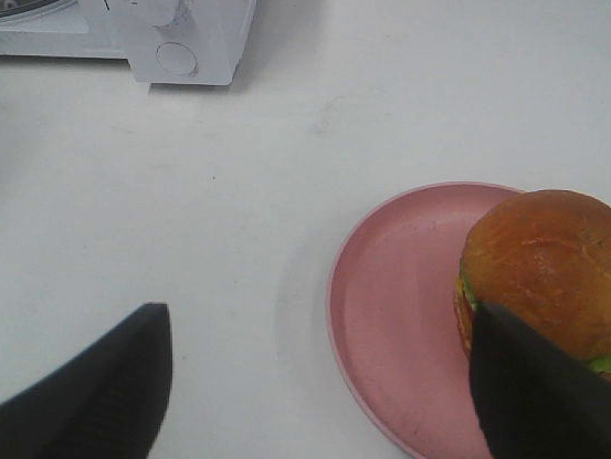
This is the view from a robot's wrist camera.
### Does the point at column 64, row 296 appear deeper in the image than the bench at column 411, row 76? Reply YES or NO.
NO.

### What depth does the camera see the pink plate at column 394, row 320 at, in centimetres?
37.3 cm.

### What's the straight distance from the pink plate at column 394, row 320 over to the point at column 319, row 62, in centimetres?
29.6 cm.

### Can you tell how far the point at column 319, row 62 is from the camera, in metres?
0.553 m.

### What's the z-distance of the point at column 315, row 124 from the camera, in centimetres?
49.9 cm.

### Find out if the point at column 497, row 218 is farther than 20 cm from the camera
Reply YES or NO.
YES.

